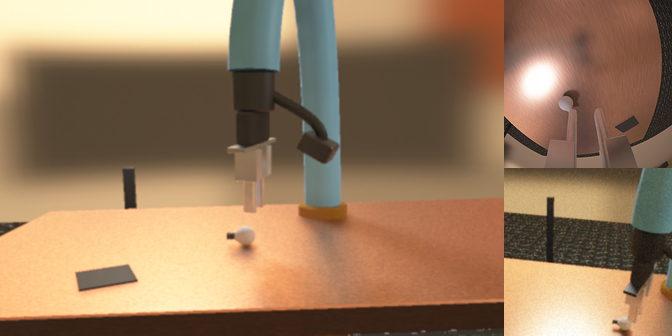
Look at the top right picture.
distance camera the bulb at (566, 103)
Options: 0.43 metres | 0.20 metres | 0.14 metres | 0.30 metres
0.14 metres
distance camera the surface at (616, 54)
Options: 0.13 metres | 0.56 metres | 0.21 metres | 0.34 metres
0.13 metres
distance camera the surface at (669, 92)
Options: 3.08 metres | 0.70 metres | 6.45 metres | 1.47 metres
1.47 metres
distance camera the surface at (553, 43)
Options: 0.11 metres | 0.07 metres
0.11 metres
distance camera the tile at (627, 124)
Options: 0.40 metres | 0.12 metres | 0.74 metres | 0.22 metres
0.22 metres
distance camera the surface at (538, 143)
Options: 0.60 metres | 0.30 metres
0.30 metres
